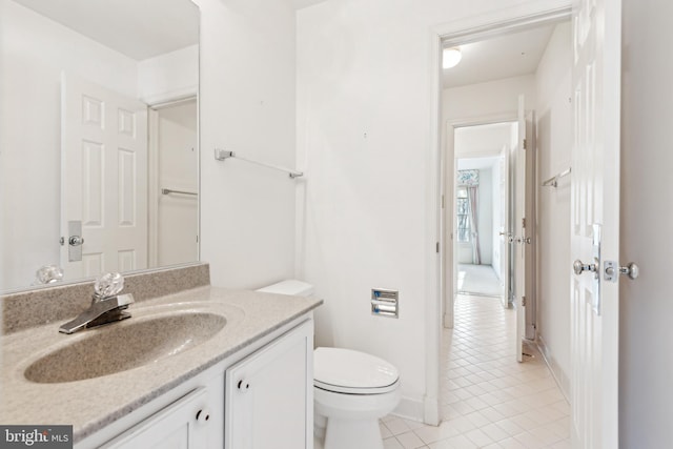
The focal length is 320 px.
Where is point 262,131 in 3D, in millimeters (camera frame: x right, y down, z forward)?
(-411, -514, 1775)

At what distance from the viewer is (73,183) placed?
945 millimetres

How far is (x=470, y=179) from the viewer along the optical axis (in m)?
7.96

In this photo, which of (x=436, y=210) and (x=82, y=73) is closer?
(x=82, y=73)

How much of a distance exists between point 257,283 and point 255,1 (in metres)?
1.53

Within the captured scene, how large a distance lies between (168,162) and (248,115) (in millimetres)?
558

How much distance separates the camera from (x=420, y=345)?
1760 mm

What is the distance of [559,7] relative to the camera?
153 cm

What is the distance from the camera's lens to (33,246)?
0.87m

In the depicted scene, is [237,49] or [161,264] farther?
[237,49]

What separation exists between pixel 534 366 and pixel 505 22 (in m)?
2.36

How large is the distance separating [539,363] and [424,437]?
1.43 metres

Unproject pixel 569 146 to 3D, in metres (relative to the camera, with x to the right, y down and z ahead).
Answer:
(1.43, -0.48, 1.96)

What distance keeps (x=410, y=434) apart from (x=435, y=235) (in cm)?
104

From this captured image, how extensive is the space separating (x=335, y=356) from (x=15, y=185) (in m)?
1.36

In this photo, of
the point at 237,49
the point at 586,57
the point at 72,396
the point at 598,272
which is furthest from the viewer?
the point at 237,49

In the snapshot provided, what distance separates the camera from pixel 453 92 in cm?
330

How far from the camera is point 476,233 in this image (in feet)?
25.7

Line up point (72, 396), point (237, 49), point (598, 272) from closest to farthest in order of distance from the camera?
1. point (72, 396)
2. point (598, 272)
3. point (237, 49)

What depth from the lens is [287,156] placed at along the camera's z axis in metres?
2.00

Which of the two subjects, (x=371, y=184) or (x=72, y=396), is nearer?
(x=72, y=396)

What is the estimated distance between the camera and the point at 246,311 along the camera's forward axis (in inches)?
38.5

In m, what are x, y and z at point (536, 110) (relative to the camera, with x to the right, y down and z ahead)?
(1.84, -1.04, 2.93)
